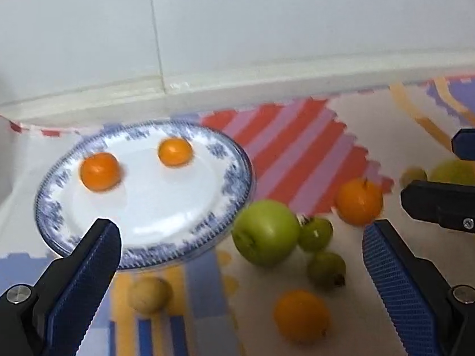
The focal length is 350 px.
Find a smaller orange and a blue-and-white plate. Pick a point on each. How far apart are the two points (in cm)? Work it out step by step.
Smaller orange: pixel (101, 172), depth ≈ 31.7 cm
Blue-and-white plate: pixel (167, 213), depth ≈ 30.3 cm
Offset in the image plane ≈ 7.6 cm
Depth offset = 31.7 − 30.3 = 1.4 cm
Total distance = √(offset in the image plane² + depth offset²) = √(7.6² + 1.4²) = 7.7 cm
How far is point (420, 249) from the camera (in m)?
0.250
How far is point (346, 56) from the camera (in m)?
0.458
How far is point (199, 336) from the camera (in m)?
0.203
